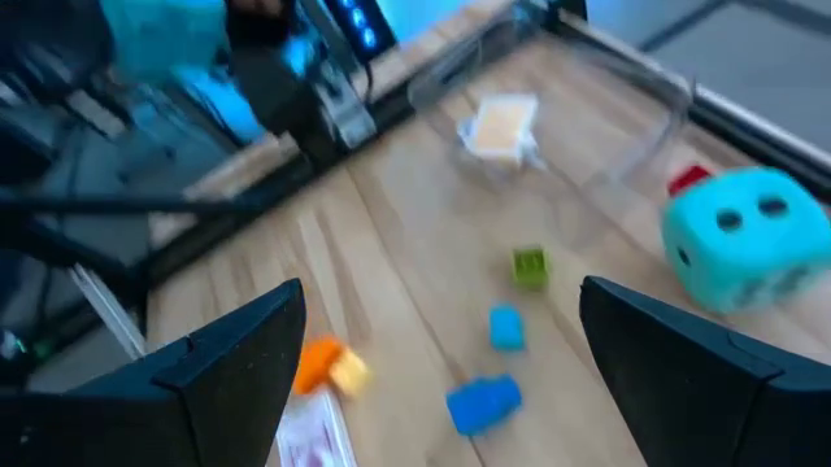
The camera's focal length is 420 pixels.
Turned upside down, would this picture show the small blue block at pixel (507, 318) on the gripper's right?
no
In a left-to-right scan of the image, is the teal die at pixel (745, 228) met after or before the midpoint?
after
Does nudging the small blue block at pixel (507, 318) on its right side, as the camera sees it, move it farther or closer, relative to the teal die at pixel (745, 228)?
farther
